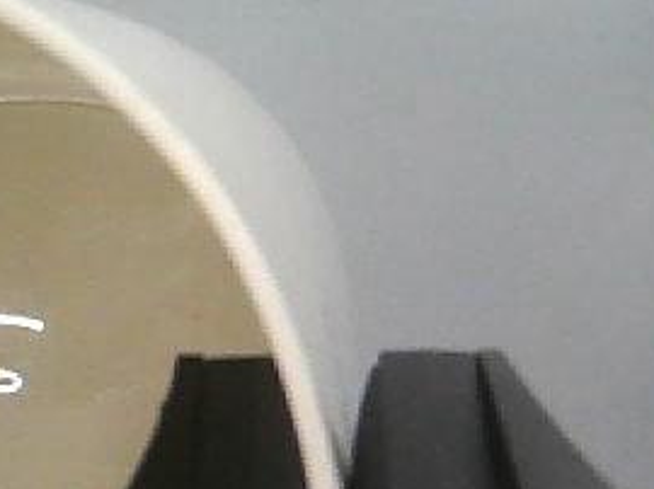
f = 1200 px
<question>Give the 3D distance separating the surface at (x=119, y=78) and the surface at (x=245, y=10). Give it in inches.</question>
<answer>58.8 inches</answer>
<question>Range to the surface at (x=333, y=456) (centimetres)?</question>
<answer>9.9 centimetres</answer>
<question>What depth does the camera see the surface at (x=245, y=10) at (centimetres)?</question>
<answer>156.7 centimetres</answer>
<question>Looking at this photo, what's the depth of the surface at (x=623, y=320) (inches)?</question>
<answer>49.6 inches</answer>
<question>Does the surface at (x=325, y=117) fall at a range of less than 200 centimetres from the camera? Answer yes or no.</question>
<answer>Yes</answer>
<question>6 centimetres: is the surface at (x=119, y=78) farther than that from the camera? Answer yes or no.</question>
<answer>Yes</answer>
